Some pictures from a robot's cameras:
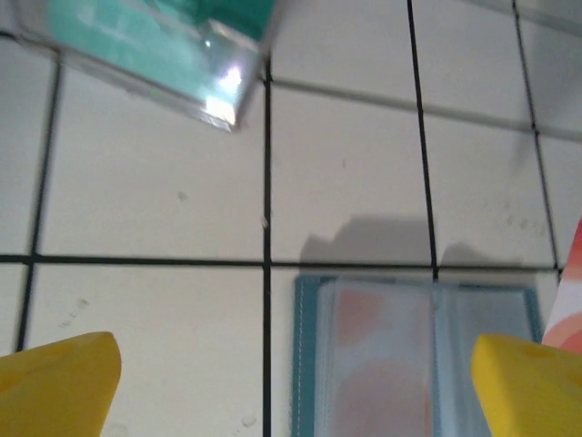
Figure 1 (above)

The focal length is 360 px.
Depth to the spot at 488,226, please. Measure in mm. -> About 226 millimeters.
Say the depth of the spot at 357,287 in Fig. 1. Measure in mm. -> About 177 millimeters.
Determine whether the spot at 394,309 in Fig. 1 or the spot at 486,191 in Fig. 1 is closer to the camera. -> The spot at 394,309 in Fig. 1.
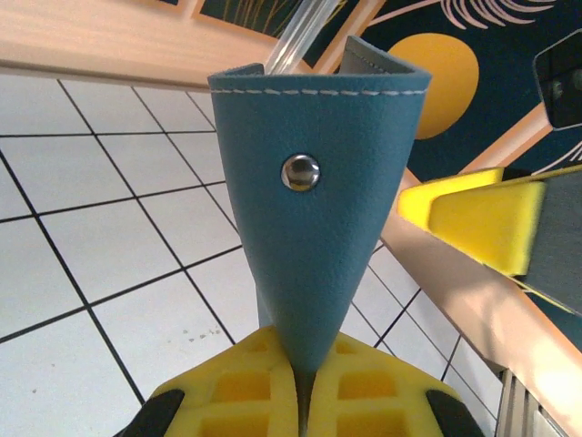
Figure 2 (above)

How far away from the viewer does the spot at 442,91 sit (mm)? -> About 613 millimeters.
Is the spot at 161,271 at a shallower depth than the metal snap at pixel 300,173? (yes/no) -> No.
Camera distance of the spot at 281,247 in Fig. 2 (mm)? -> About 67 millimeters.
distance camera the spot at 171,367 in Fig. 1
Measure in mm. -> About 154 millimeters.
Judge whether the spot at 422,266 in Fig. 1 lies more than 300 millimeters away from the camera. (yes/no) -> No.
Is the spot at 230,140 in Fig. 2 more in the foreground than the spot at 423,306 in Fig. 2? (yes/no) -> Yes.
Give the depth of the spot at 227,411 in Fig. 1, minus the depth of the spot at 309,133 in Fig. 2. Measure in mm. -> 99 millimeters.
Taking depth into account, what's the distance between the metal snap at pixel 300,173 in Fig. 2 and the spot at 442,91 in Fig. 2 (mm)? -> About 647 millimeters.
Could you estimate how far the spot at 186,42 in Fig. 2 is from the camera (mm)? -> About 581 millimeters.
